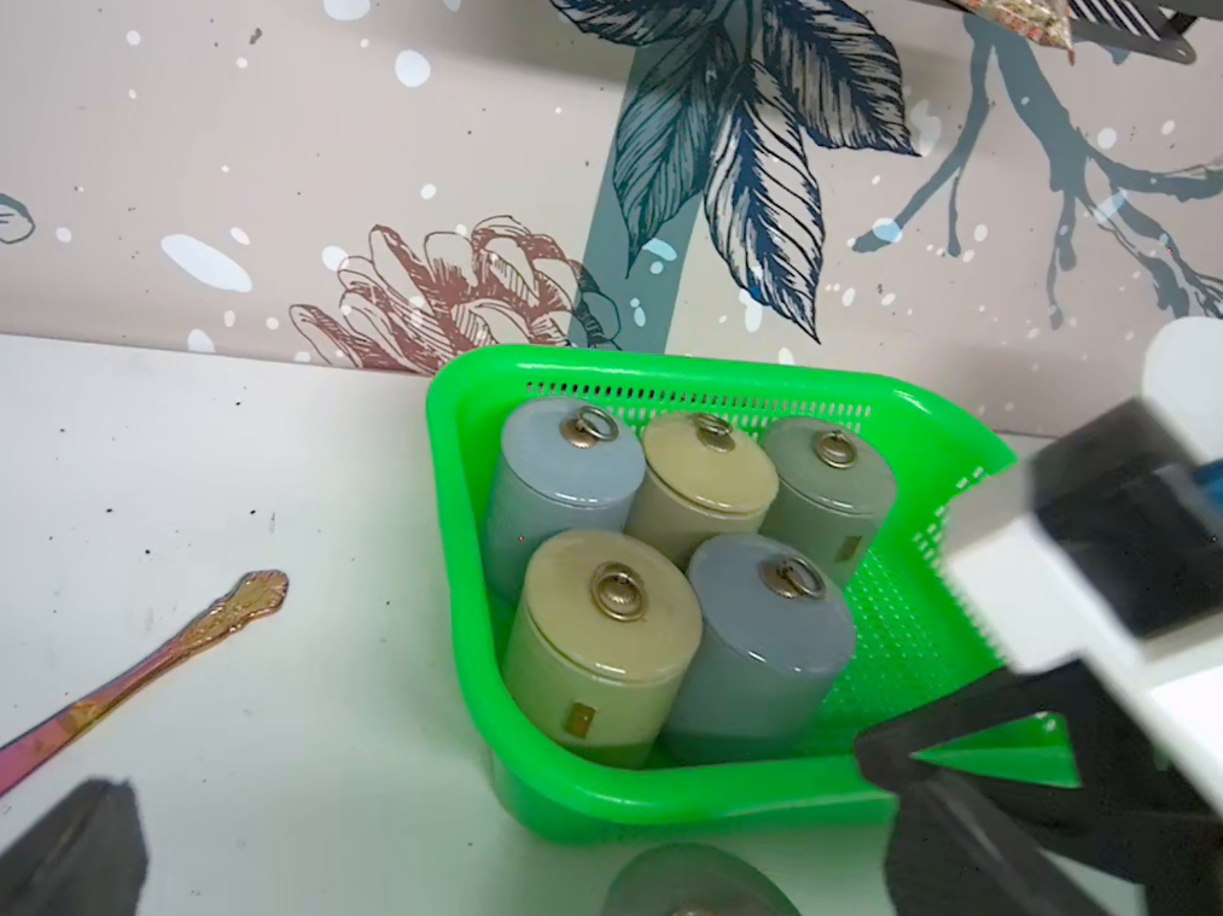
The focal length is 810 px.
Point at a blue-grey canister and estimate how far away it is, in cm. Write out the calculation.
Location: (571, 467)
Edge pixels: (493, 489), (627, 515)
Span in the image = √((627 - 493)² + (515 - 489)²) = 136 px
Actual span ≈ 7.1 cm
Distance = focal length · actual span / span in the image = 810 · 7.1 / 136 = 42.3 cm
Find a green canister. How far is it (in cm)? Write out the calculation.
Location: (837, 497)
Edge pixels: (776, 469), (879, 528)
Span in the image = √((879 - 776)² + (528 - 469)²) = 119 px
Actual span ≈ 6.4 cm
Distance = focal length · actual span / span in the image = 810 · 6.4 / 119 = 43.6 cm
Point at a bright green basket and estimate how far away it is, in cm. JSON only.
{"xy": [925, 653], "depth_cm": 49.8}
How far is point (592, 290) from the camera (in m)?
0.660
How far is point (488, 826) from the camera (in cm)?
36.1
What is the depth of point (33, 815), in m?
0.327
